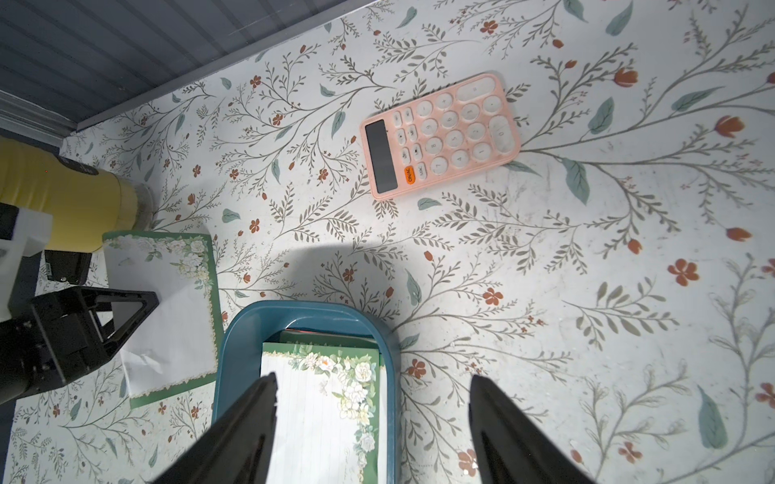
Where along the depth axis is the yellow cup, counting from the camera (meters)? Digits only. 0.315
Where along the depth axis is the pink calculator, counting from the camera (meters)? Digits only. 0.261
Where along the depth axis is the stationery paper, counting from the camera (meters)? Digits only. 0.255
